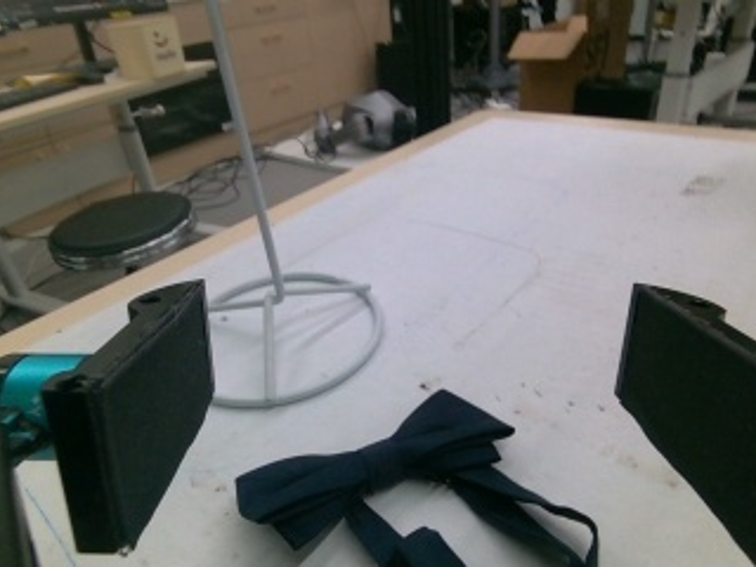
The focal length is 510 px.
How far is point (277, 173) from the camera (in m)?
2.586
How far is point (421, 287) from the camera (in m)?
0.363
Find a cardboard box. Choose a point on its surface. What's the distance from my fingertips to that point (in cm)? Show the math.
Where the fingertips would meet: at (407, 317), depth ≈ 11.4 cm
Cardboard box: at (145, 46), depth ≈ 138.5 cm
Ahead = object depth - fingertip depth = 138.5 - 11.4 = 127.1 cm
Right of the fingertips ≈ -60.5 cm
Down from the fingertips ≈ -65.3 cm
Total distance = sqrt(ahead^2 + right^2 + down^2) = sqrt(127.1^2 + (-60.5)^2 + (-65.3)^2) = 155.2 cm
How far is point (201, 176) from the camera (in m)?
2.675
